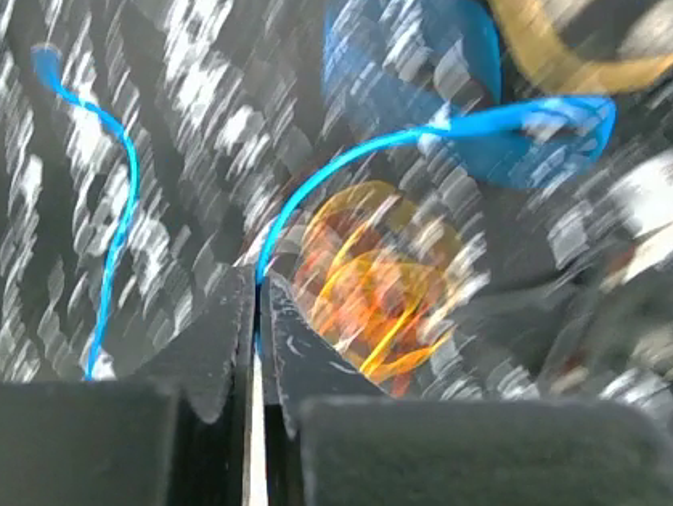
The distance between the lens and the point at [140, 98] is 54cm.
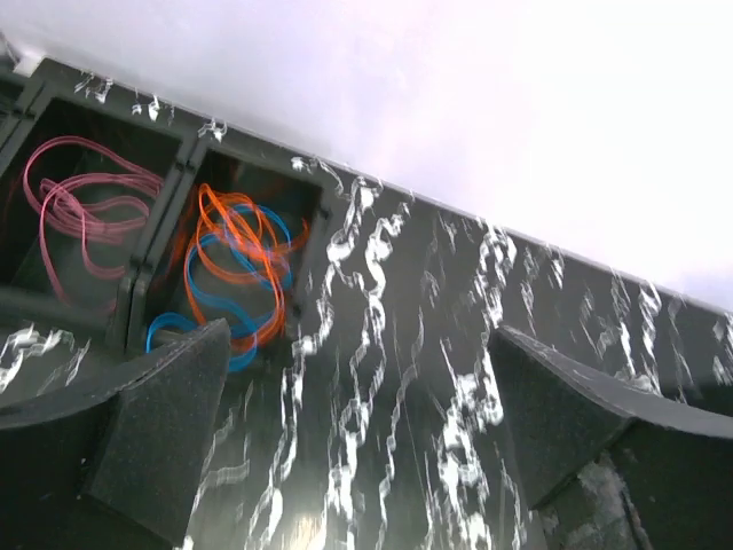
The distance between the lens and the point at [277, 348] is 35cm.
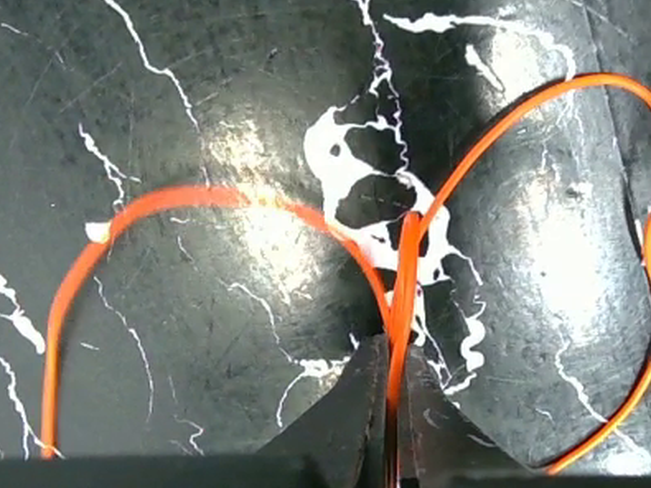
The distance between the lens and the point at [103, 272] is 15cm.
